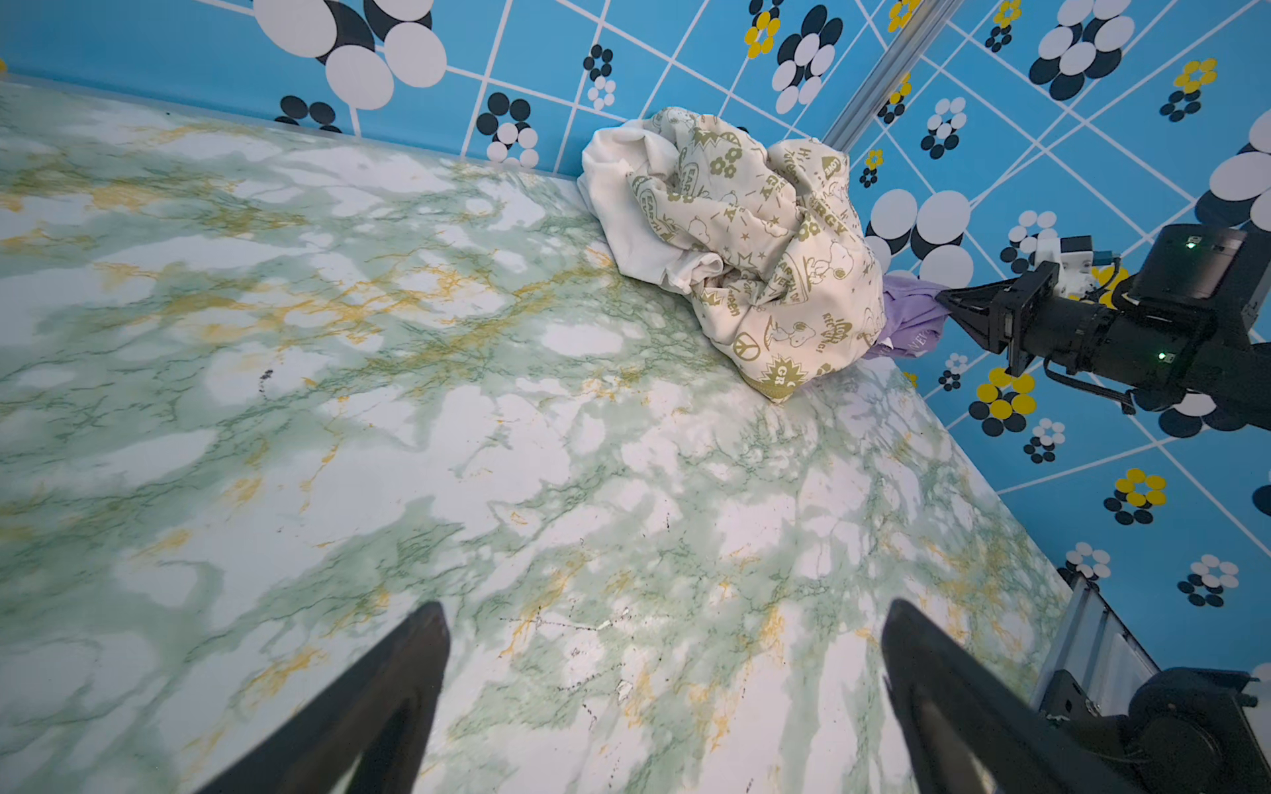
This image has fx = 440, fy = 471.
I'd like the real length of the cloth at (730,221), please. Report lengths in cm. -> 36 centimeters.
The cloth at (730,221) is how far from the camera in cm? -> 42 centimeters.
